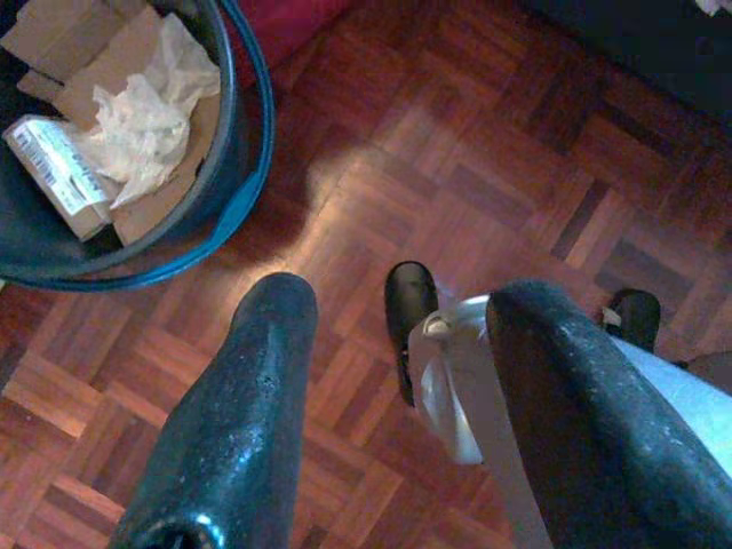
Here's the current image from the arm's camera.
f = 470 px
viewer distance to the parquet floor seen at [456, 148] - 63.7cm
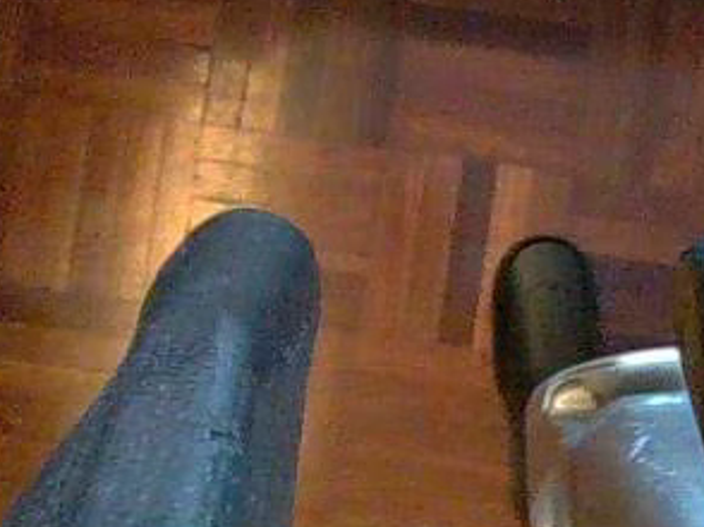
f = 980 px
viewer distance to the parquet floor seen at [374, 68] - 65.2cm
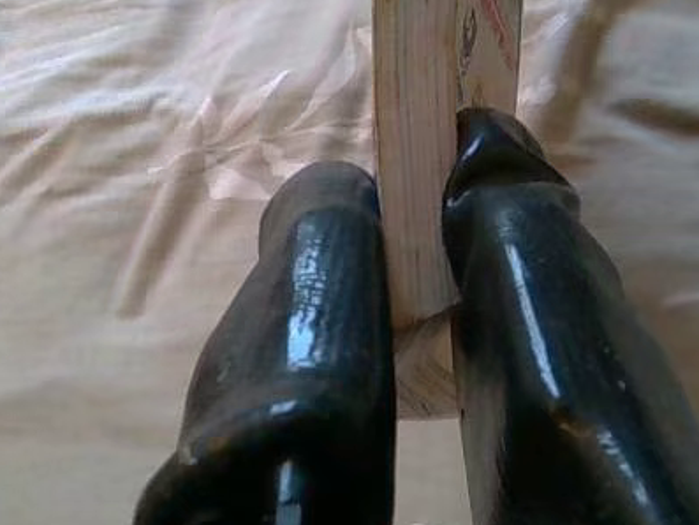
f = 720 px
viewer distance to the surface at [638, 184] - 26.8cm
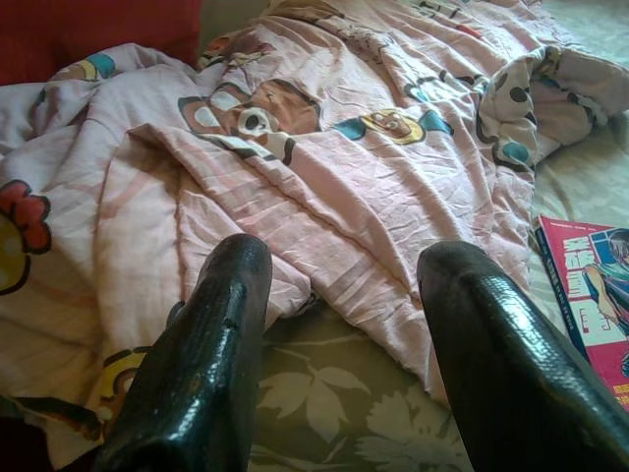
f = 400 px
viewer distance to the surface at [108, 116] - 35.6cm
